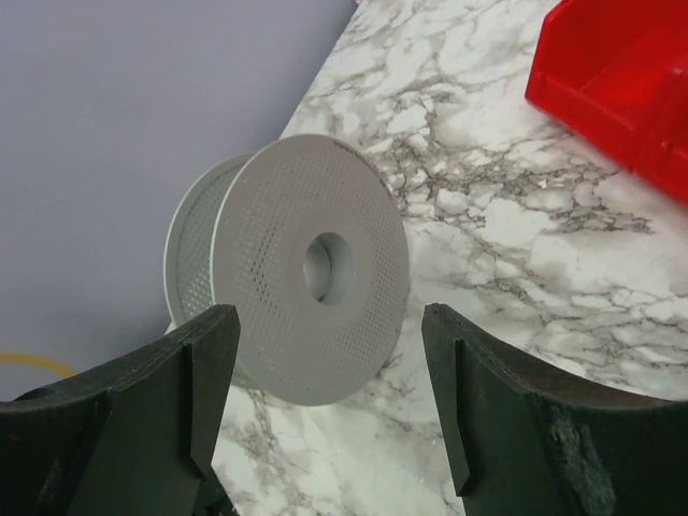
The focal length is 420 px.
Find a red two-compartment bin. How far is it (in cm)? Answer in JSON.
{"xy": [610, 63], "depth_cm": 34.6}
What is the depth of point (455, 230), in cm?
38.5
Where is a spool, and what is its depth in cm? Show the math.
Position in the image: (287, 233)
Edges: (286, 139), (286, 400)
Apparent size = 400 - 139 = 261 px
True size ≈ 17.5 cm
Depth = focal length × true size / apparent size = 420 × 17.5 / 261 = 28.2 cm
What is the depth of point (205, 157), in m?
0.678
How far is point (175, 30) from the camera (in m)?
0.605
